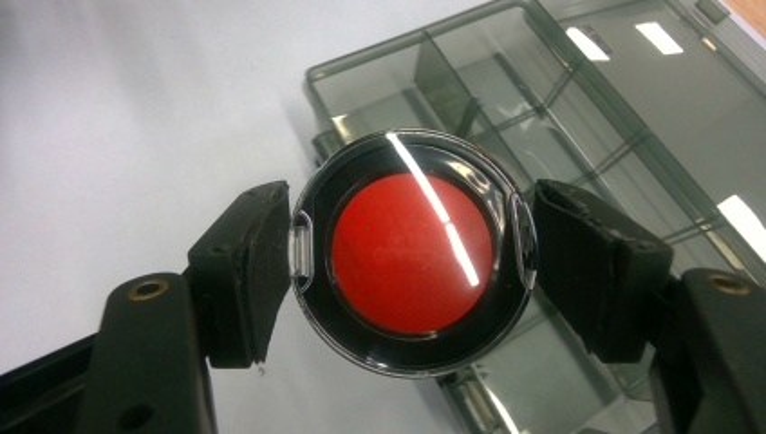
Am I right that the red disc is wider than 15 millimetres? yes
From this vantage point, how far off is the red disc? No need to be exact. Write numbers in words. eighty-six millimetres
